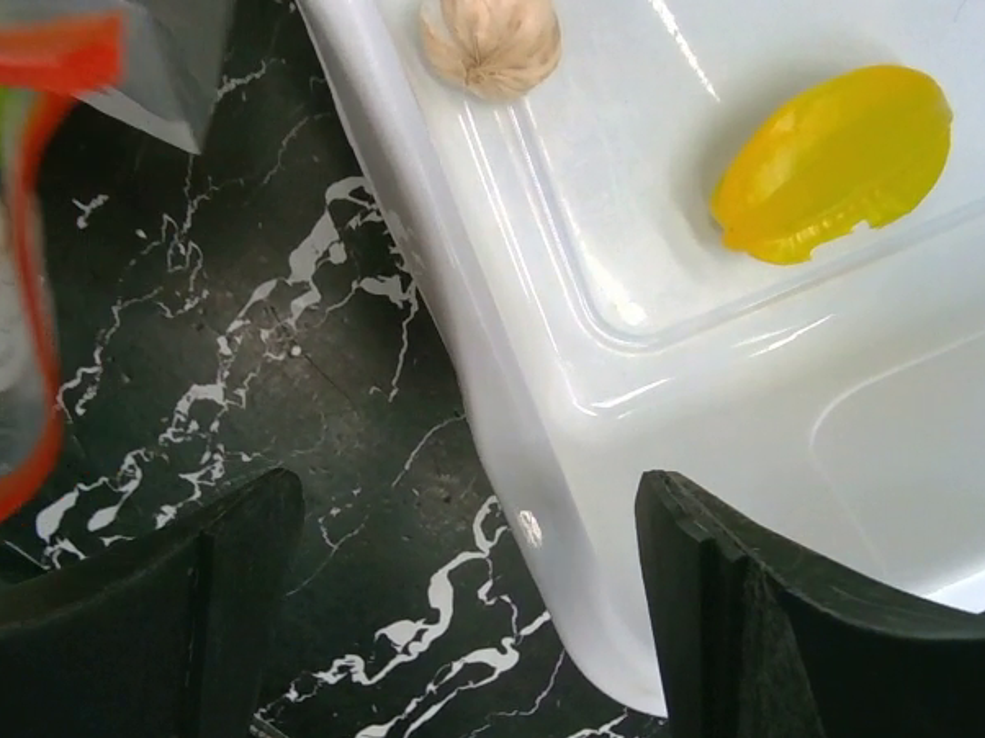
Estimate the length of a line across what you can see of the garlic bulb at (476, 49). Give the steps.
Physical span ≈ 4.6 cm
Opposite edges: (426, 49), (560, 49)
Span in the image = 560 - 426 = 134 px
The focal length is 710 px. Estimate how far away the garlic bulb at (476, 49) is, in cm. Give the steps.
Depth = focal length · physical span / span in the image = 710 · 4.6 / 134 = 24.4 cm
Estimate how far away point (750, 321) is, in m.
0.31
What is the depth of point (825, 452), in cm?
26.2
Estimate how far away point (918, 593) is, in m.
0.19
